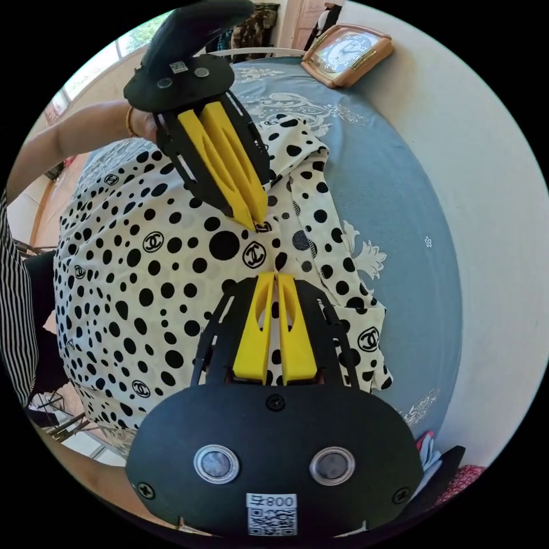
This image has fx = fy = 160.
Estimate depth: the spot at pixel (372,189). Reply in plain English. Looks like 24.0 cm.
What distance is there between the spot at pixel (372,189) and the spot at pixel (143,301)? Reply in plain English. About 42.9 cm, straight-line.
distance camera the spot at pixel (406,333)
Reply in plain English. It's 21.7 cm away.
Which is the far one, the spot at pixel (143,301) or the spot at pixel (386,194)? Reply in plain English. The spot at pixel (386,194) is the more distant one.
